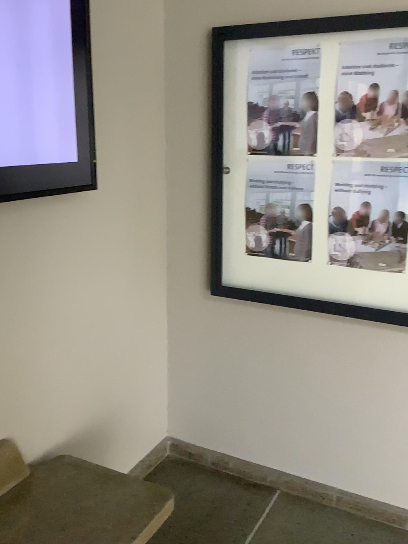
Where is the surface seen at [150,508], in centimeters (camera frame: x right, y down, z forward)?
(-16, 72, 172)

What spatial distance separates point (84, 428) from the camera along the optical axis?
2.23 meters

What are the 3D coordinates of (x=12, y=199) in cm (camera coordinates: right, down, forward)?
(-59, -22, 169)

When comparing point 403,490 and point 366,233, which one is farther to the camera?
point 403,490

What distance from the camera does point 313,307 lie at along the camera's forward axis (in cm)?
228

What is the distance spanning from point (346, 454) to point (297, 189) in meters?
1.15

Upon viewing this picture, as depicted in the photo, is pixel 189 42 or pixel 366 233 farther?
pixel 189 42

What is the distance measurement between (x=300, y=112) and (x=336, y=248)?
560 millimetres

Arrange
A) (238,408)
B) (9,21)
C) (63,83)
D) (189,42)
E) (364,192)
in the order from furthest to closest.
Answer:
(238,408), (189,42), (364,192), (63,83), (9,21)

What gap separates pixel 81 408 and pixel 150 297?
1.93 ft

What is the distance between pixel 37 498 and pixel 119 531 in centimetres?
31

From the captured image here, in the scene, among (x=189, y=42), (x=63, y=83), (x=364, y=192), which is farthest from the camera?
(x=189, y=42)

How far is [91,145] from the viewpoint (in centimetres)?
201

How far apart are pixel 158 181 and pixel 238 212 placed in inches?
15.5

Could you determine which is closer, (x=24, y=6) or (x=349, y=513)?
(x=24, y=6)

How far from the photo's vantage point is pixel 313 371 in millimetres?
2361

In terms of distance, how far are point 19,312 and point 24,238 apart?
0.25 meters

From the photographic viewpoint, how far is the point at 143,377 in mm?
2575

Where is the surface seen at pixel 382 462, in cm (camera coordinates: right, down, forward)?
(74, 79, 231)

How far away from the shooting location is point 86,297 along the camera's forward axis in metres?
2.14

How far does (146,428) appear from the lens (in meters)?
2.67

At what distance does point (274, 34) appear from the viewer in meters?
2.09

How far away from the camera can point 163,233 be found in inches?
97.9
